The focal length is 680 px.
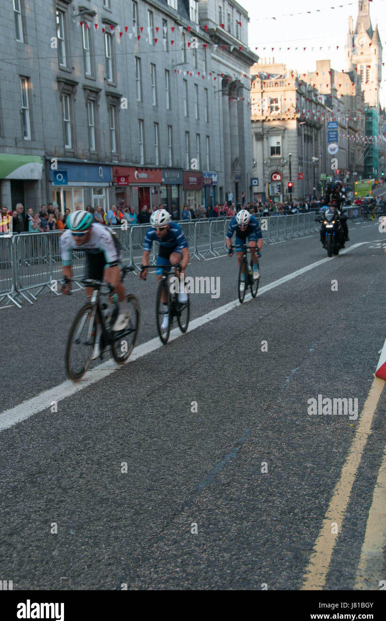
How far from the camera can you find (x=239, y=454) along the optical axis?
4656 mm

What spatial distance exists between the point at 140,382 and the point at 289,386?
145cm

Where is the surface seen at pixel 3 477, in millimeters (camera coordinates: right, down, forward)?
(-1208, 1071, 4344)

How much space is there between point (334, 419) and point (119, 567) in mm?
2690

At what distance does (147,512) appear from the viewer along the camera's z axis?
12.5 ft

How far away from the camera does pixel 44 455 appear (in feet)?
15.5

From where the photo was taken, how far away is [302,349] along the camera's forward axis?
794 centimetres

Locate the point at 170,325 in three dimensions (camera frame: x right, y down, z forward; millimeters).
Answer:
(-280, 192, 8572)

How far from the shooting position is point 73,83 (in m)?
31.6

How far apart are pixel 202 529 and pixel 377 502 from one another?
1038 mm

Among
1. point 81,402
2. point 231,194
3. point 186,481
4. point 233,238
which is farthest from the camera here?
point 231,194

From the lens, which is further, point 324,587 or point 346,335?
point 346,335

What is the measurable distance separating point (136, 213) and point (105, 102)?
632cm

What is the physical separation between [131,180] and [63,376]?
1272 inches

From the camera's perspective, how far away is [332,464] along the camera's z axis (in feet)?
14.6

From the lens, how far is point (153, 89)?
140 feet

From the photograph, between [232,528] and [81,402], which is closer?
[232,528]

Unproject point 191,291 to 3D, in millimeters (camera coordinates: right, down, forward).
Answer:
(-24, -403, 14077)

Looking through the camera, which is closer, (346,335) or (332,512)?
(332,512)

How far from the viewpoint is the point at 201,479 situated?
4.24 meters

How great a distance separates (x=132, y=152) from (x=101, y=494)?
120 ft

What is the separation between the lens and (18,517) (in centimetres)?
379

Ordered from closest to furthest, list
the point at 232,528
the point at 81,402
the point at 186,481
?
the point at 232,528, the point at 186,481, the point at 81,402
